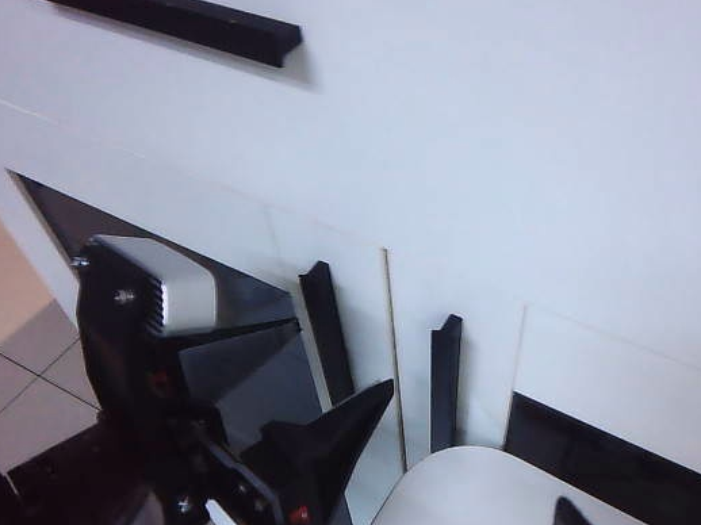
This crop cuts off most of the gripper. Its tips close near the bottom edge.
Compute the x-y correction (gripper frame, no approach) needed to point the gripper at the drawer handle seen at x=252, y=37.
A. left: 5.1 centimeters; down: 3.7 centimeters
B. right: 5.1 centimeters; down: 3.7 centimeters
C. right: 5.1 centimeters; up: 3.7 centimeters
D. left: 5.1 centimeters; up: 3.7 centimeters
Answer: D
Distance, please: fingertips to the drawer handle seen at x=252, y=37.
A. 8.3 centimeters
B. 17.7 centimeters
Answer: B
